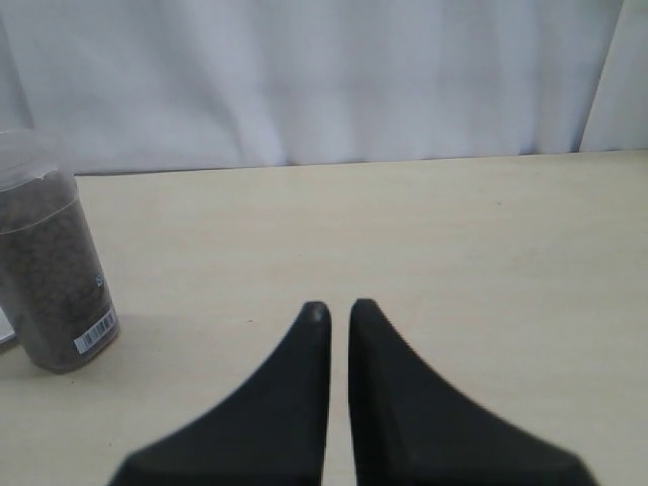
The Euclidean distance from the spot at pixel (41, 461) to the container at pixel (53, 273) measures 12.3 cm.
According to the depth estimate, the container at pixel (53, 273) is 35.7 cm from the camera.
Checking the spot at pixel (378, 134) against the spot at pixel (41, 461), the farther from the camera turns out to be the spot at pixel (378, 134).
